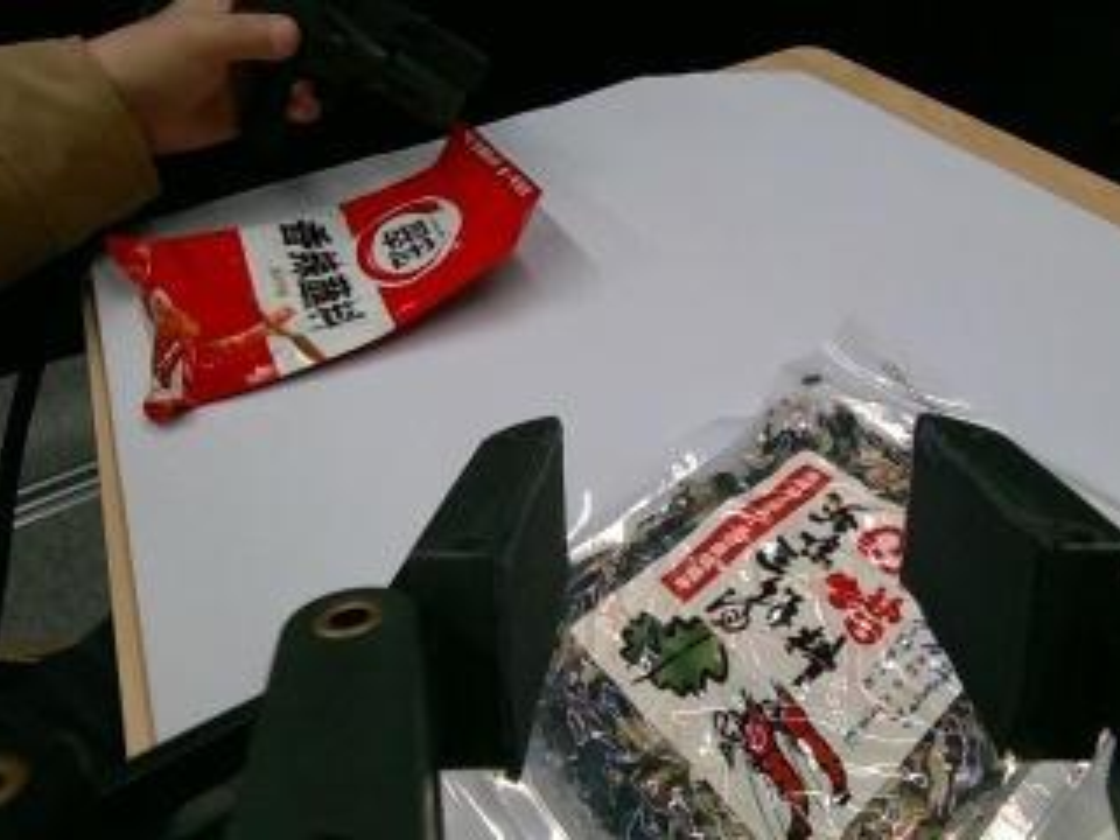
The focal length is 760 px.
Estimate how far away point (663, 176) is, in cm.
49.1
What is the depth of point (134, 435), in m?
0.348
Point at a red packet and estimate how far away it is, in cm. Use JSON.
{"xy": [274, 295], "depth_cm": 40.1}
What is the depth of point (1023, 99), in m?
1.522
